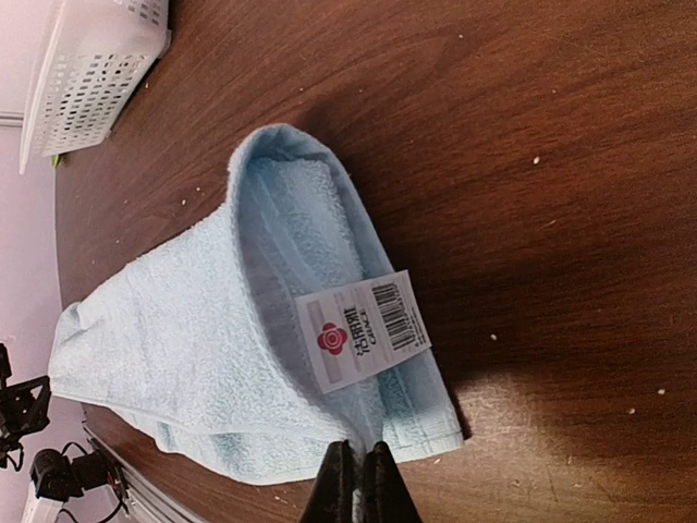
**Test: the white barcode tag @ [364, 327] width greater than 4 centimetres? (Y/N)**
N

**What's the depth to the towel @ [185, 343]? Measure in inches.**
approximately 8.6 inches

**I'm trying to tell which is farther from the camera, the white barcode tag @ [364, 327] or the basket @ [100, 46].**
the basket

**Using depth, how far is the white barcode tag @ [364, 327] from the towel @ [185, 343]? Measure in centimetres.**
approximately 15.6 centimetres

